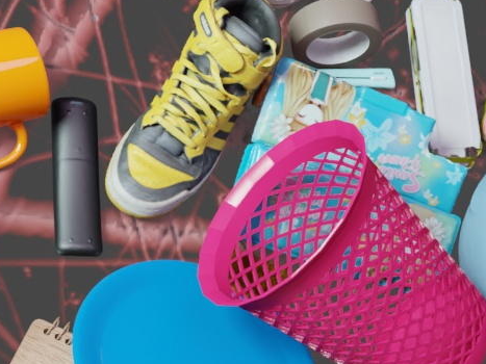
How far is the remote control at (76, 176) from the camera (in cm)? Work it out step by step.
Edges: (72, 96), (79, 256)
Actual size across the view ≈ 14.2 cm
Size in the image = √((79 - 72)² + (256 - 96)²) = 160 px
Focal length ≈ 950 px
Distance = focal length · actual size / size in the image = 950 · 14.2 / 160 = 84.3 cm
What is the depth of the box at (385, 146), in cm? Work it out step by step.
Edges: (259, 110), (466, 177)
Actual size across the view ≈ 21.2 cm
Size in the image = √((466 - 259)² + (177 - 110)²) = 218 px
Distance = focal length · actual size / size in the image = 950 · 21.2 / 218 = 92.4 cm
